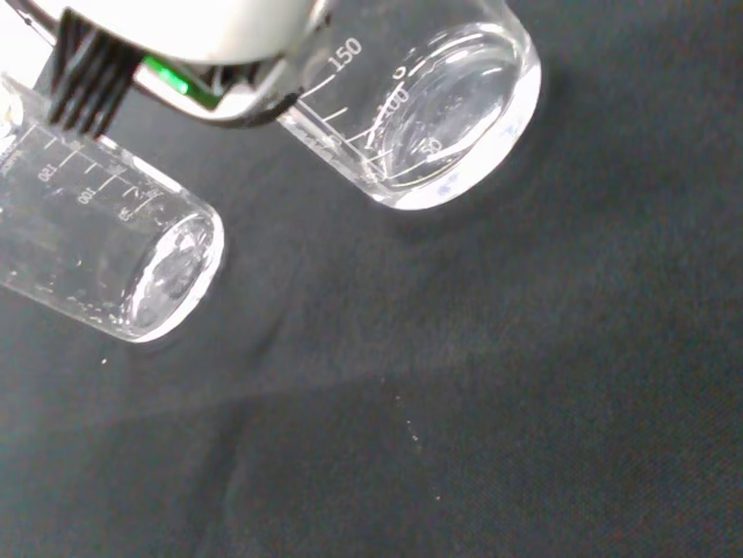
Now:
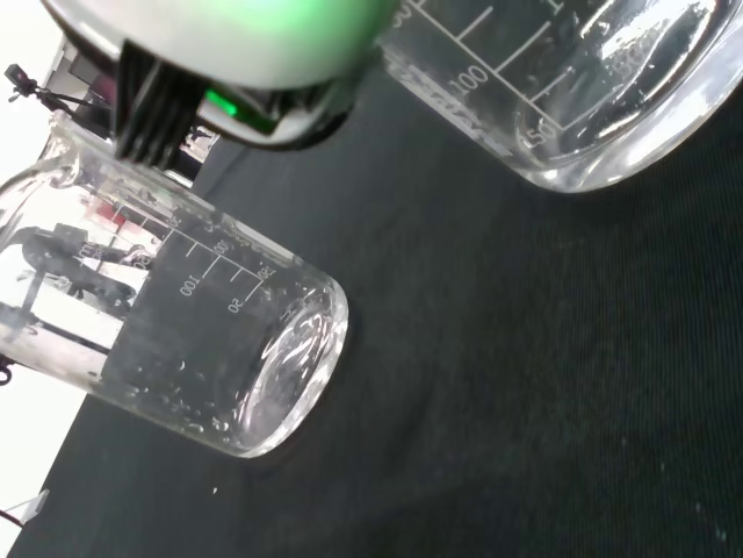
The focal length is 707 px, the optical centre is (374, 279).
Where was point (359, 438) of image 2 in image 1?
[226, 343]
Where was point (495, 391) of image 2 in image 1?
[321, 331]
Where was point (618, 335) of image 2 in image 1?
[396, 313]
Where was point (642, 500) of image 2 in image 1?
[387, 414]
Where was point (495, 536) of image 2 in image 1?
[308, 423]
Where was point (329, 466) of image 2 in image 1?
[201, 359]
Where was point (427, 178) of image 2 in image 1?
hidden
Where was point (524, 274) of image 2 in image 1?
[351, 251]
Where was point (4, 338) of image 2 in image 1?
out of view
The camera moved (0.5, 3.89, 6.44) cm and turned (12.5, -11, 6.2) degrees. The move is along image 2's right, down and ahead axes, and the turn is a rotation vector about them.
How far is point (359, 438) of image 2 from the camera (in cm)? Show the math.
Same point in image 1: (226, 343)
Lens distortion: small
Corrected for the turn = (226, 343) rotated by (-12.5, 11, -6.2) degrees = (377, 510)
Parallax in y = 510 − 438 = 72 px
Pixels from centre = 510 − 279 = 231 px
Depth = (focal length × move down − pixels from centre × move ahead) ÷ parallax = (707 × 3.89 − 231 × 6.44) ÷ 72 = (2750.23 − 1487.64) ÷ 72 = 1262.59 ÷ 72 = 17.5 cm
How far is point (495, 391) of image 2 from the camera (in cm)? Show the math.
Same point in image 1: (321, 331)
Lens distortion: small
Corrected for the turn = (321, 331) rotated by (-12.5, 11, -6.2) degrees = (473, 490)
Parallax in y = 490 − 391 = 99 px
Pixels from centre = 490 − 279 = 211 px
Depth = (focal length × move down − pixels from centre × move ahead) ÷ parallax = (707 × 3.89 − 211 × 6.44) ÷ 99 = (2750.23 − 1358.84) ÷ 99 = 1391.39 ÷ 99 = 14.1 cm
